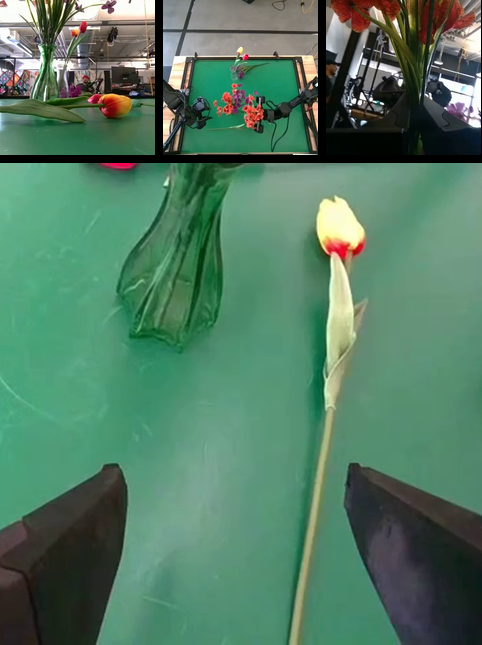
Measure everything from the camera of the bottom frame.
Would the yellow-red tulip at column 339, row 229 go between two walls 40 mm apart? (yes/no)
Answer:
Yes.
